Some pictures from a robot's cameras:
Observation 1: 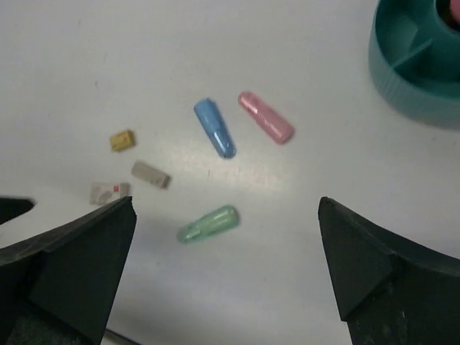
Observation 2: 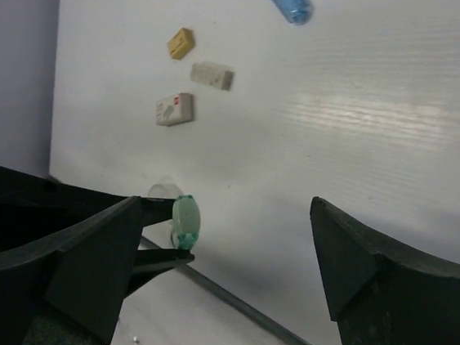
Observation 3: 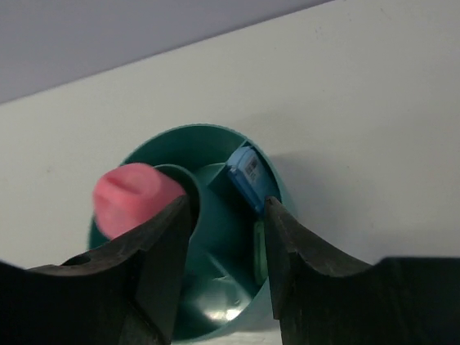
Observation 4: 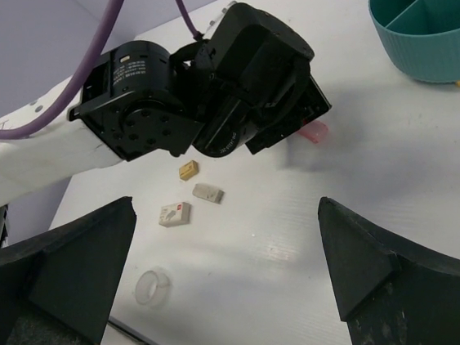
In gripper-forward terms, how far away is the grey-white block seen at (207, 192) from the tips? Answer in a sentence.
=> In the gripper's forward direction, the gap from the tips to the grey-white block seen at (207, 192) measures 7.8 inches.
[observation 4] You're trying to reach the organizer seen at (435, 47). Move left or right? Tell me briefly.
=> The organizer seen at (435, 47) lies to the gripper's right.
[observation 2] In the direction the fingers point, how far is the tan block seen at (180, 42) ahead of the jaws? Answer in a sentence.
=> Counting only the direction the gripper points, the tan block seen at (180, 42) is ahead of the jaw tips by 10.3 inches.
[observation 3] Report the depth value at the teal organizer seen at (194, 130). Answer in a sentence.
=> The distance from the camera to the teal organizer seen at (194, 130) is 9.7 inches.
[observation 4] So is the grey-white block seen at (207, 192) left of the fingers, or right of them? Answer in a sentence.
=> Compared with the jaws, the grey-white block seen at (207, 192) is off to the left.
